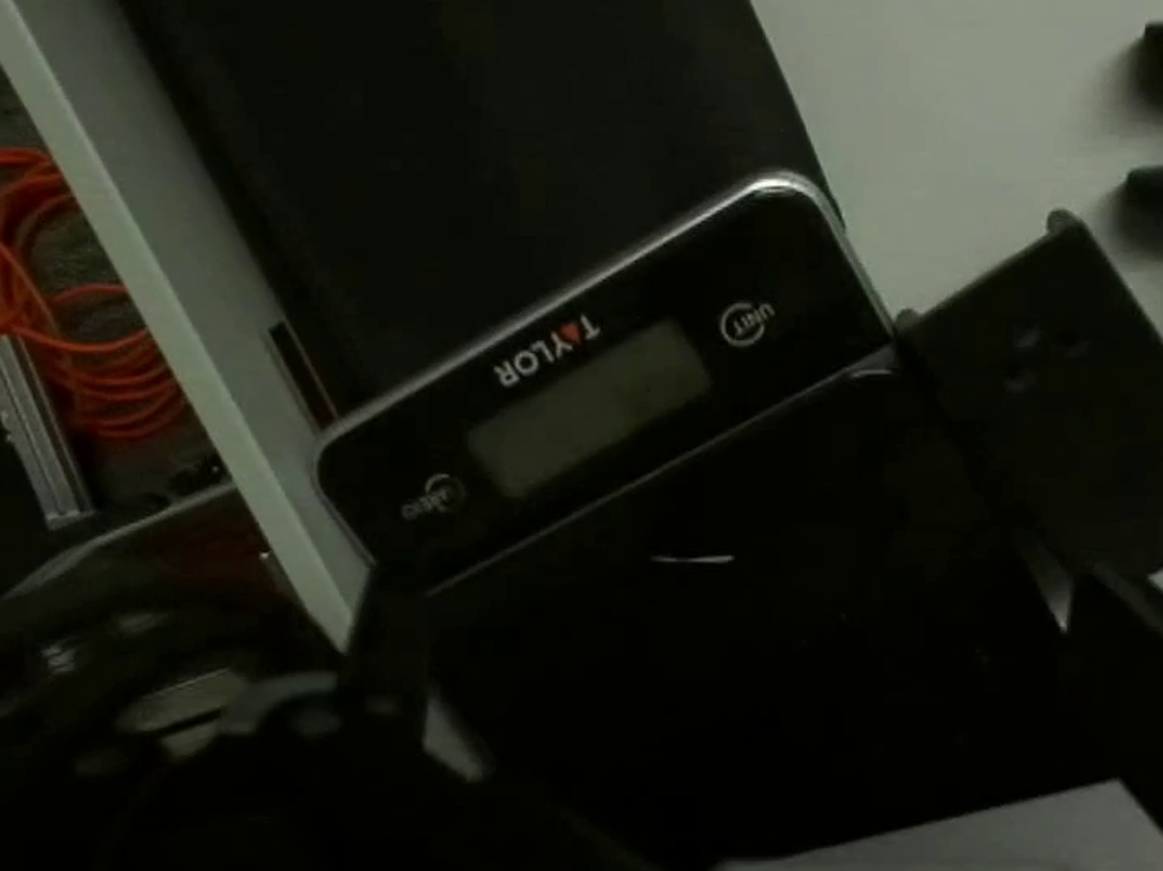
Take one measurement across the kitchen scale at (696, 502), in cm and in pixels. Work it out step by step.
Actual size ≈ 19.9 cm
Edge pixels: (482, 743), (1157, 339)
Apparent size = √((1157 - 482)² + (743 - 339)²) = 787 px
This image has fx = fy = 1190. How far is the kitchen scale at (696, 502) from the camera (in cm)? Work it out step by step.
Depth = focal length · actual size / apparent size = 1190 · 19.9 / 787 = 30.1 cm
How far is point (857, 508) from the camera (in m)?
0.293
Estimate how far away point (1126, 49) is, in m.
0.280
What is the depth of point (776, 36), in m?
0.294
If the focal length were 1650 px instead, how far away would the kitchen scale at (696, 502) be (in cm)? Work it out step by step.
Depth = focal length · actual size / apparent size = 1650 · 19.9 / 787 = 41.7 cm
